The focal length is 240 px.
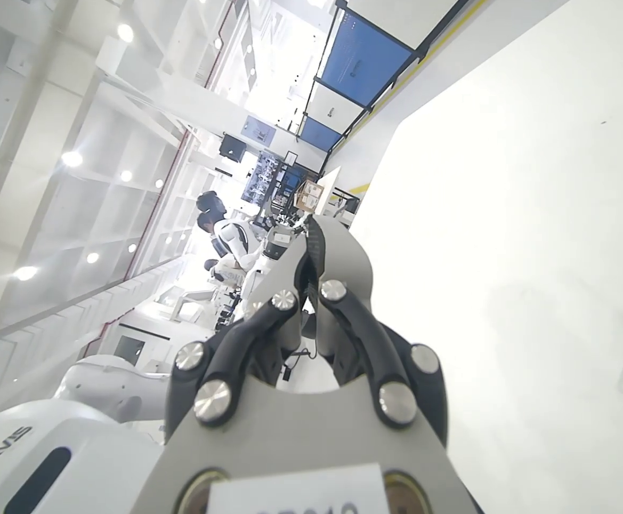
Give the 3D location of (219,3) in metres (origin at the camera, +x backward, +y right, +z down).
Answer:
(-3.619, -1.527, -4.213)

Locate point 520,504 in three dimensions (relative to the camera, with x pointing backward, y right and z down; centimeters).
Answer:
(-18.3, 15.5, 18.0)

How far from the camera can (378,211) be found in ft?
2.012

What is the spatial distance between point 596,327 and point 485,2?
8.529ft

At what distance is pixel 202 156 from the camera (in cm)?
489.6

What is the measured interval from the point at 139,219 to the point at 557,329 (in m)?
5.864

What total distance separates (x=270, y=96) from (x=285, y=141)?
1491 millimetres

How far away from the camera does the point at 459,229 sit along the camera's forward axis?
0.335 m

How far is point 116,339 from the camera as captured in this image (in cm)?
449.0

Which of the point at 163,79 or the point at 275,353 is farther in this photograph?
the point at 163,79

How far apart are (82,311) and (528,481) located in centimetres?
525.1

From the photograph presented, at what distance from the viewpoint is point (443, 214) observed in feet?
1.233

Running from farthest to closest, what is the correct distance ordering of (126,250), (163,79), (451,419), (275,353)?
(126,250) > (163,79) > (451,419) > (275,353)

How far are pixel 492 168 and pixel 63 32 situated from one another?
14.312 feet

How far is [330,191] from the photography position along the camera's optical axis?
1625 mm

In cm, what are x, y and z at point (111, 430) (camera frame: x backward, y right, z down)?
(-38.5, -28.1, 24.1)

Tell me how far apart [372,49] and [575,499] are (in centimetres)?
318.8

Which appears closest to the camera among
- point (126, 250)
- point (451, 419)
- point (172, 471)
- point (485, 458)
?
point (172, 471)

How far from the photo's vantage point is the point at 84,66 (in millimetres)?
2697

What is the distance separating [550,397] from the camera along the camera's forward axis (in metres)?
0.187

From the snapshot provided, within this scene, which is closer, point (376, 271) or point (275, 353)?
point (275, 353)

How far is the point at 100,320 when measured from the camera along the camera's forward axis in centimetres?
434.1

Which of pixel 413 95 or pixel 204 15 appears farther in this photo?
pixel 204 15
